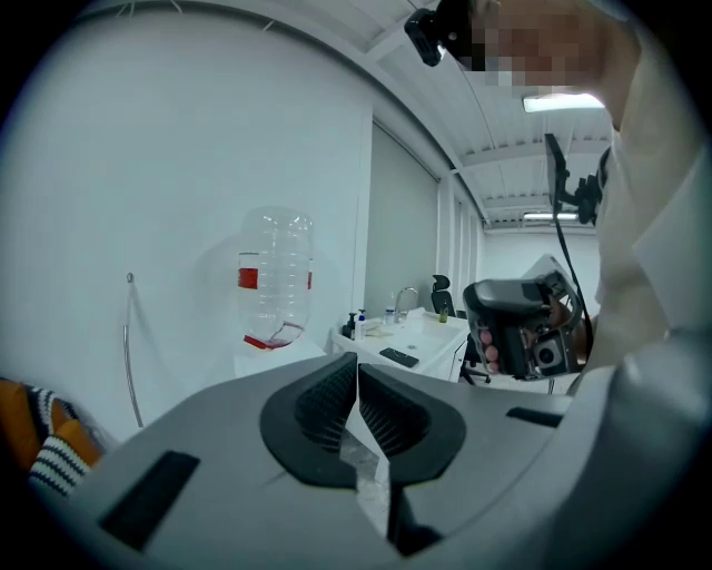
Query: Depth estimate for the bottle seen at [273, 277], please. I need it in centimetres. Reply in plain English.
Result: I'd estimate 46.1 cm.
Query: Depth estimate for the point at [316, 330], please. I need it in centimetres. Reply in plain English.
Result: I'd estimate 81.3 cm.
Query: Depth estimate for the point at [433, 148], please. I need it in centimetres. Reply in plain English.
Result: I'd estimate 162.7 cm.
